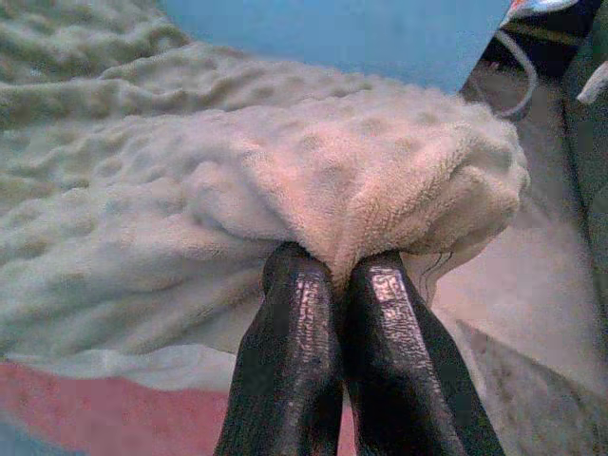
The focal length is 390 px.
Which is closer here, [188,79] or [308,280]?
[308,280]

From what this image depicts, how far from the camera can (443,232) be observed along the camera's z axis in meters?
0.096

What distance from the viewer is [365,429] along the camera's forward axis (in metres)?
0.067

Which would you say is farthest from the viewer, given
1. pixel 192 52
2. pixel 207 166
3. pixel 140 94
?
pixel 192 52

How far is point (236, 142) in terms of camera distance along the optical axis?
11.7 cm

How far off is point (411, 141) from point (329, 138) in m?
0.022

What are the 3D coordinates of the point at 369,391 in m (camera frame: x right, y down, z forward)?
(0.011, 0.028, 0.064)

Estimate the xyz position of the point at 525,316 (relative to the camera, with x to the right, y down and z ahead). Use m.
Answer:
(0.426, 0.181, 0.741)

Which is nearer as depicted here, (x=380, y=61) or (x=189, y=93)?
(x=189, y=93)

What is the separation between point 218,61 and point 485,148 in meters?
0.212

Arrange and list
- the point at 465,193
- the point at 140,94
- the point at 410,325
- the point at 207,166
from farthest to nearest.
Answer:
the point at 140,94
the point at 207,166
the point at 465,193
the point at 410,325

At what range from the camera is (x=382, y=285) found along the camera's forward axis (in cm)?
7.0

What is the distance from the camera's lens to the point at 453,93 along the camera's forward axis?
0.283m

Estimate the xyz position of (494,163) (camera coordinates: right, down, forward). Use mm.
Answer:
(55, -17, 111)

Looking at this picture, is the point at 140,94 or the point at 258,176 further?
the point at 140,94

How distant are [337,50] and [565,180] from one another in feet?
3.281

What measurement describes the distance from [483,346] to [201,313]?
699mm

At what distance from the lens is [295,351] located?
5.9cm

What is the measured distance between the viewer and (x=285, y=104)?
23.4 centimetres

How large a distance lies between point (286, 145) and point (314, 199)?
3.7cm

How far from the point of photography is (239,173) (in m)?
0.103

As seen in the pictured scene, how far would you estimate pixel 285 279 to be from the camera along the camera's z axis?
0.071m

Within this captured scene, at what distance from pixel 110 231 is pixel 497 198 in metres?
0.115
